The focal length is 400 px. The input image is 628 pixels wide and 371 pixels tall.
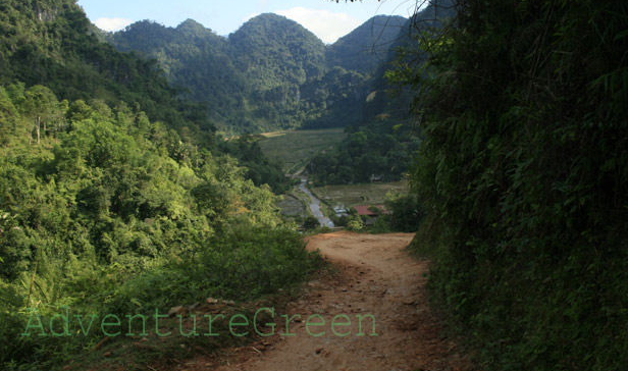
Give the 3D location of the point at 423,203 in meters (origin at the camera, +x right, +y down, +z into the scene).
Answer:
(1.39, 0.23, 5.08)

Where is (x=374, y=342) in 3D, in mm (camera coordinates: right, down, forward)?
(552, 1434, 3642)

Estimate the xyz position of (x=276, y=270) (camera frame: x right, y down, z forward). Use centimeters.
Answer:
(-50, 115, 541)

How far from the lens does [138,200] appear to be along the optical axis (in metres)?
20.1

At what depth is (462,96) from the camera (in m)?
3.79

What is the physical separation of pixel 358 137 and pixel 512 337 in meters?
47.4

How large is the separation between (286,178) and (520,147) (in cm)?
4754

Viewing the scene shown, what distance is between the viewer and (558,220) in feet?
8.43

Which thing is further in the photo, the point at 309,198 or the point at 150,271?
the point at 309,198

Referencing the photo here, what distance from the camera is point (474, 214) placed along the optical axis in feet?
12.3

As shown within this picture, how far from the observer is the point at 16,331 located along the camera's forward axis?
3.39 metres

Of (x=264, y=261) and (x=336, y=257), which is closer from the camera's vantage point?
(x=264, y=261)

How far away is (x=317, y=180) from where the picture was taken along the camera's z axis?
49.4 meters

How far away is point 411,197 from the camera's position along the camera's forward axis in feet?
60.7

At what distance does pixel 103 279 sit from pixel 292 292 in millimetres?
3123

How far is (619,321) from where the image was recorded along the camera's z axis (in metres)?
2.07

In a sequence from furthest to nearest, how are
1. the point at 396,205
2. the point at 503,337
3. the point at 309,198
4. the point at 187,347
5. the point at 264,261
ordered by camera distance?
the point at 309,198 → the point at 396,205 → the point at 264,261 → the point at 187,347 → the point at 503,337

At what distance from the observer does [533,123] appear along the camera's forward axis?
9.48 ft

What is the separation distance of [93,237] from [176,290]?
17091 millimetres

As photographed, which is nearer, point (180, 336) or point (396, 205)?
point (180, 336)

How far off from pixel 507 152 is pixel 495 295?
116 cm

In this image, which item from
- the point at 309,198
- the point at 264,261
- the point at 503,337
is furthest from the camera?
the point at 309,198

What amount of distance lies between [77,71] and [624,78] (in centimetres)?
4381
